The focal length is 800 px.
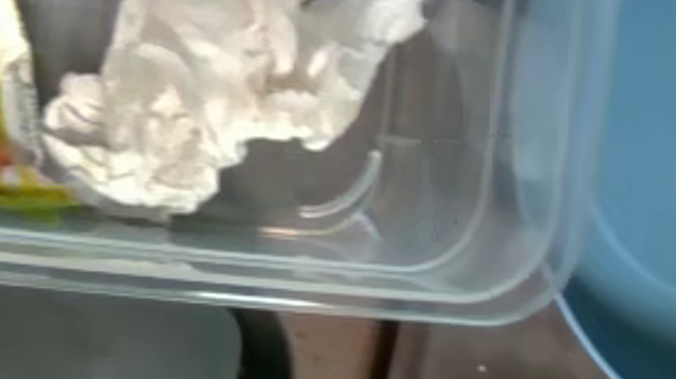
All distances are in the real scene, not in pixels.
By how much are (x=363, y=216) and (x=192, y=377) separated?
7.5cm

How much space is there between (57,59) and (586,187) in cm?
15.3

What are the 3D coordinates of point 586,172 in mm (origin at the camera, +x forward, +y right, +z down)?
(162, 48, -3)

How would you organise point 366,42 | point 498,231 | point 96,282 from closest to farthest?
1. point 96,282
2. point 498,231
3. point 366,42

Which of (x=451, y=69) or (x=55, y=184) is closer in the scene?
(x=55, y=184)

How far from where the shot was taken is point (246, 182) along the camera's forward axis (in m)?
0.248

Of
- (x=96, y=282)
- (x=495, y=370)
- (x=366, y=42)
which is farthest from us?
(x=495, y=370)

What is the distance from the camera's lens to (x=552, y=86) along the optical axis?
16.9 centimetres

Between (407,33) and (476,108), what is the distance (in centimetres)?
4.7

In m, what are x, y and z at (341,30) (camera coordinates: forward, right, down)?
(0.230, 0.000, -0.045)

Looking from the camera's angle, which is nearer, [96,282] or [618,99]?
[96,282]

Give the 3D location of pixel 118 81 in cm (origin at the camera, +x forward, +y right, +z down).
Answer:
(21.0, -5.9, -2.9)

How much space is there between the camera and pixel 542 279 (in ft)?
0.524

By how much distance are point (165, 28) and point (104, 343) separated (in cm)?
10.1

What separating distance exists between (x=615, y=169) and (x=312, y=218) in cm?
10.4

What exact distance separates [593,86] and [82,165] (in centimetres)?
13.2

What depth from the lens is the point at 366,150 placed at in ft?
0.841

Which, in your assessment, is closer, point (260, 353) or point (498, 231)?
point (498, 231)

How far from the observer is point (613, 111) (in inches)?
10.82

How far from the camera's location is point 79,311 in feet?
0.787

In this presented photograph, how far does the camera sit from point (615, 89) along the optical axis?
27.5cm

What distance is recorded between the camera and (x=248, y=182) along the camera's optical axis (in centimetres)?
24.8

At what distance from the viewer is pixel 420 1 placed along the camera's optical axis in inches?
9.47
